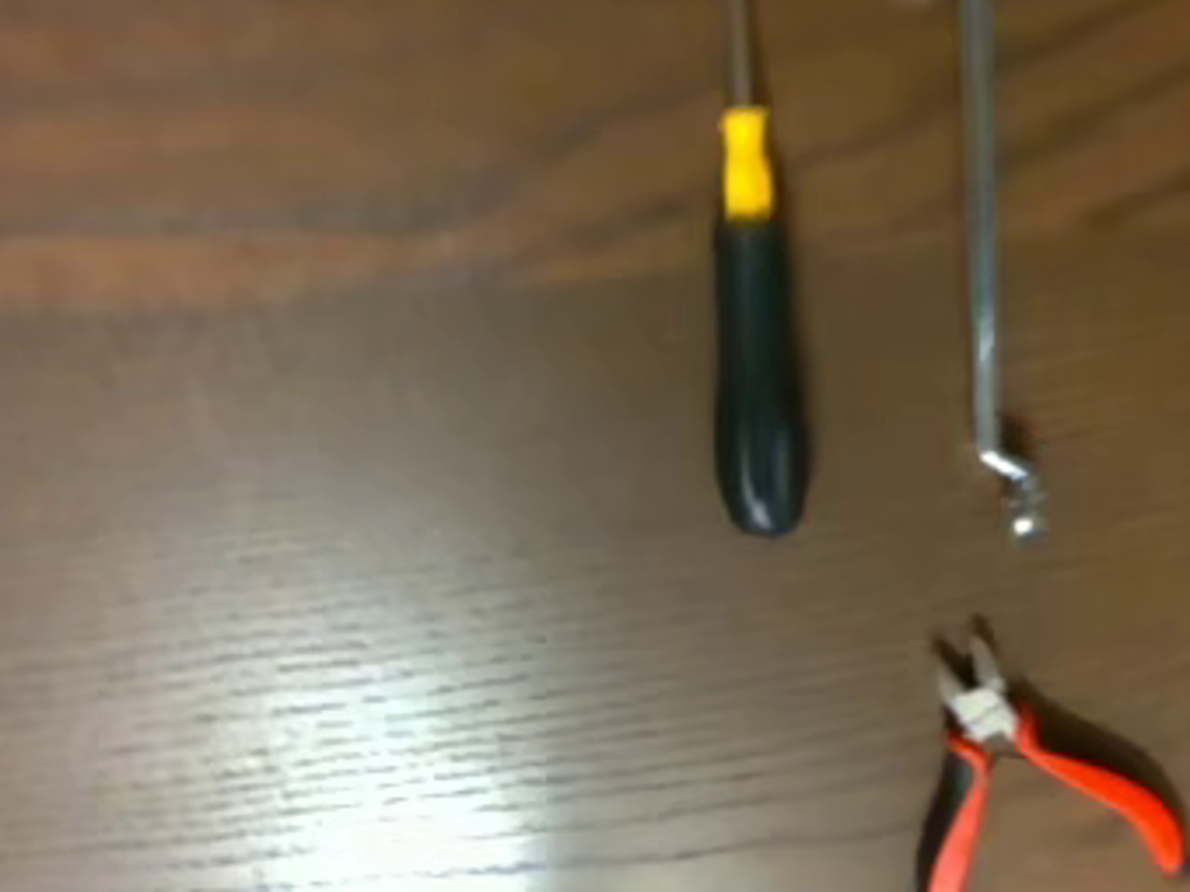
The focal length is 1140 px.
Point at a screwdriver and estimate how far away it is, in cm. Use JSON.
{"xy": [757, 341], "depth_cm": 26.5}
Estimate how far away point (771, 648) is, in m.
0.309
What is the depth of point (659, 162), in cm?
26.5
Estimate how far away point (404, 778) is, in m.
0.309
